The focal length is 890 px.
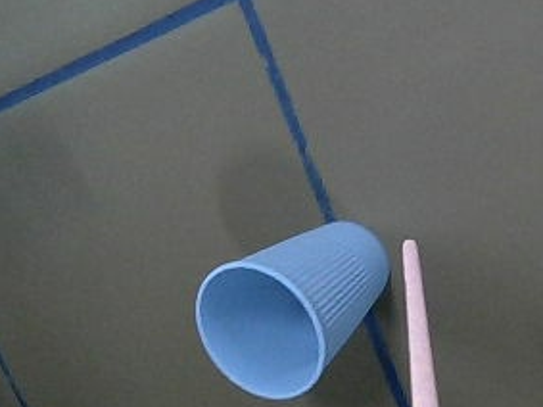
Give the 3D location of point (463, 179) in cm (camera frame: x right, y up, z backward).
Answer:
(11.0, 1.4, -50.7)

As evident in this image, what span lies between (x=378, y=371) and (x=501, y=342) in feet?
0.311

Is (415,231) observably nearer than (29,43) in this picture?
Yes

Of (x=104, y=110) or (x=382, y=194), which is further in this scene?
(x=104, y=110)

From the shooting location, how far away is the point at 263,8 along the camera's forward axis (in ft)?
1.788

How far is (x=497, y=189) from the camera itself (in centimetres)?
49.6

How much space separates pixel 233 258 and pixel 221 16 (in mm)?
163

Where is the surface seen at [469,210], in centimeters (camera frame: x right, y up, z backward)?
(11.5, -0.3, -51.0)

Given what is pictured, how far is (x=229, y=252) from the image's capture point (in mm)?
625

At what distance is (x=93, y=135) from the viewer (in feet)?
2.163

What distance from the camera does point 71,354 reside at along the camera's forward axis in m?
0.758

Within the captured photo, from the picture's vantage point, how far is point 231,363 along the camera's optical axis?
512 mm

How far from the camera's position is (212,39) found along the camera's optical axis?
1.882 ft

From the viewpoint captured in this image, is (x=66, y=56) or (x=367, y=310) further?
(x=66, y=56)

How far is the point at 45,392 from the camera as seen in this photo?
0.796 meters

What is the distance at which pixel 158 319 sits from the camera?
2.251 feet

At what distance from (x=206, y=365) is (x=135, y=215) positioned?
0.124 metres

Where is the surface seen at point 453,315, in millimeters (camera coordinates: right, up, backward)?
(112, -69, -537)

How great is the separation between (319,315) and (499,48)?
0.170 metres

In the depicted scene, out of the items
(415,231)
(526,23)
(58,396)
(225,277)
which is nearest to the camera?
(526,23)

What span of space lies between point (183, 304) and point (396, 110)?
24.1 cm

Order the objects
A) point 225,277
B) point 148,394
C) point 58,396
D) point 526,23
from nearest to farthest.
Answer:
1. point 526,23
2. point 225,277
3. point 148,394
4. point 58,396

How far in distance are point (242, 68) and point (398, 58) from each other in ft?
0.354
